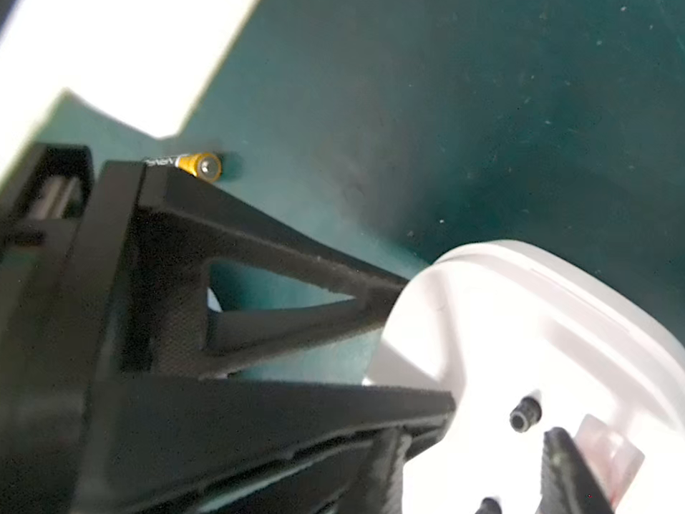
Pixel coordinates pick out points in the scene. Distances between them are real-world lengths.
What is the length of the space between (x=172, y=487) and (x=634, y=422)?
0.298 feet

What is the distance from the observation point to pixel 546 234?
5.87 inches

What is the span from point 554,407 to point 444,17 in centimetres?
12.8

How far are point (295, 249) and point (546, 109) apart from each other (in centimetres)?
9.0

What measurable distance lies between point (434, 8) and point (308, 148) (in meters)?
0.079

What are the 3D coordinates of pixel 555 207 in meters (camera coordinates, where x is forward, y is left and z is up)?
(0.146, -0.070, 0.015)

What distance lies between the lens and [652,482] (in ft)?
0.329

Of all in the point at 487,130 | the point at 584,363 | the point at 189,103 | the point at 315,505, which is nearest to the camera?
the point at 189,103

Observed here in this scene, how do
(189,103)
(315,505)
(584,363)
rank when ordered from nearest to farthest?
(189,103)
(584,363)
(315,505)

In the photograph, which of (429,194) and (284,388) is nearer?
(284,388)

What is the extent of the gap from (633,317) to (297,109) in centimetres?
16.2

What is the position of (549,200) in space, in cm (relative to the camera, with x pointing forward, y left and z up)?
(14.8, -6.8, 1.7)

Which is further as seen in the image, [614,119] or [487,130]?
[487,130]

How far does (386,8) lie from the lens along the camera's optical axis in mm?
182

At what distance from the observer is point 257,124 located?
237 mm

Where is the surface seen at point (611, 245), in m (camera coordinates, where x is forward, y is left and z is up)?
(0.136, -0.083, 0.003)

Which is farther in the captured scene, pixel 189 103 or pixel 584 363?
pixel 584 363

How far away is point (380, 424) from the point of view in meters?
0.114

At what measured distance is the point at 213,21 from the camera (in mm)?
64

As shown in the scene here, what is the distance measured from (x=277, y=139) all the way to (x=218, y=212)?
0.323 feet

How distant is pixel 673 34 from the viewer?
11.8 centimetres

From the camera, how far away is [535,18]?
0.470 ft

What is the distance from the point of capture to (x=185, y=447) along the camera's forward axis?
9.6 centimetres
